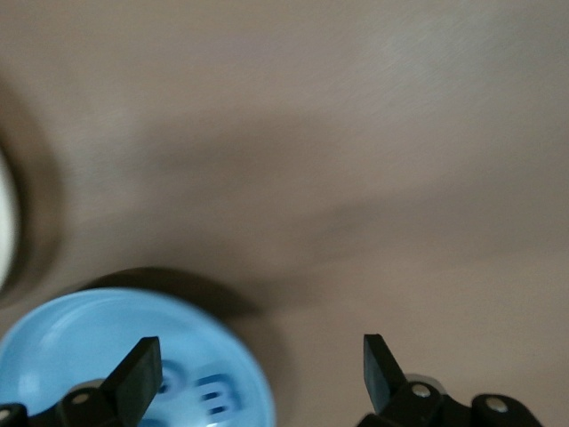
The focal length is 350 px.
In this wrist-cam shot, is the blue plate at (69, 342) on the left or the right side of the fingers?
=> Left.
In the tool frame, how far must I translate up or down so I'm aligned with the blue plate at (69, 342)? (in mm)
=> Move the gripper 39 mm down.
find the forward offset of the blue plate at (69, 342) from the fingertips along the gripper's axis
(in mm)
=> The blue plate at (69, 342): 74 mm.
